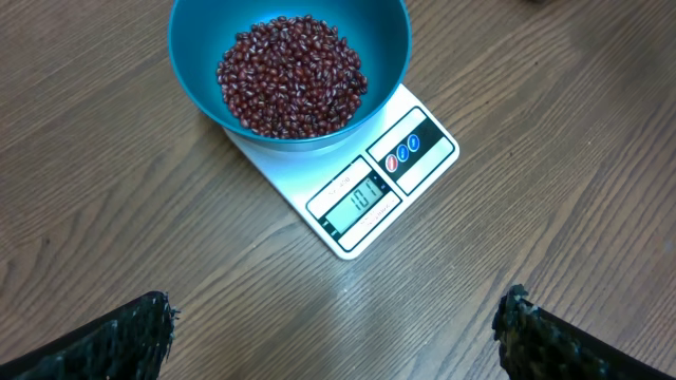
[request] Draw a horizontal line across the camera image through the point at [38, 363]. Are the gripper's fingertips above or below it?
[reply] above
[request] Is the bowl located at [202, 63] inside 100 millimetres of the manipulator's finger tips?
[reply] no
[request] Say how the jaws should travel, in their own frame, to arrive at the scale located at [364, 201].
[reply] 22 millimetres right / 66 millimetres down / 192 millimetres forward
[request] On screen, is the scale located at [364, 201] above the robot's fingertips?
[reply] yes
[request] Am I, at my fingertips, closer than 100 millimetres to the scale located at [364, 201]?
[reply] no
